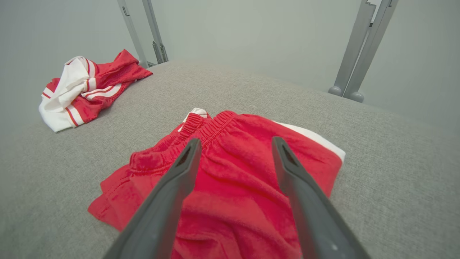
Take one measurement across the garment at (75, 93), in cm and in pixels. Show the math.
Actual size ≈ 19.9 cm
Opposite edges: (43, 119), (129, 52)
Size in pixels = sqrt((129 - 43)^2 + (119 - 52)^2) = 109 px
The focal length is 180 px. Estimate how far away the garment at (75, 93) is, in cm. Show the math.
Depth = focal length * actual size / size in pixels = 180 * 19.9 / 109 = 32.9 cm
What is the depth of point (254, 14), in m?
0.603
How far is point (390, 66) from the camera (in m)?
0.448
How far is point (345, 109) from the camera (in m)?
0.267
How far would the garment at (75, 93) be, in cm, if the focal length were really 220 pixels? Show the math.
Depth = focal length * actual size / size in pixels = 220 * 19.9 / 109 = 40.2 cm
